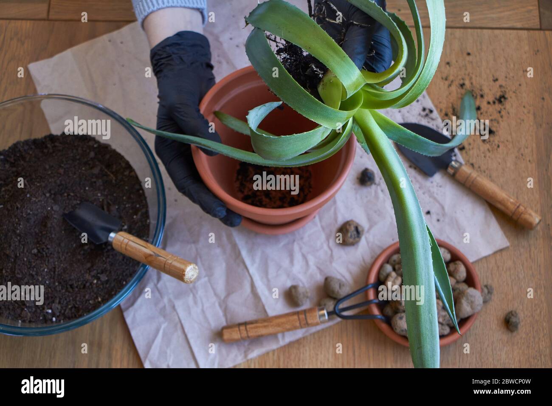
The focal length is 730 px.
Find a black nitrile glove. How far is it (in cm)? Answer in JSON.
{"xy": [186, 115], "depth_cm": 87.1}
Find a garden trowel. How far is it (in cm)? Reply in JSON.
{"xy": [467, 176], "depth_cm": 97.7}
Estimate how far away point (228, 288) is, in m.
0.972
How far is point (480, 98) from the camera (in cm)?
101.9
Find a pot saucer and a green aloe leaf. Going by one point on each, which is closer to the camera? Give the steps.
Pot saucer: pixel (277, 227), depth ~ 94.1 cm
Green aloe leaf: pixel (407, 244), depth ~ 70.6 cm
Compare the depths: 70.6 < 94.1
Answer: green aloe leaf
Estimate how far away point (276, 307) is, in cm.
96.6
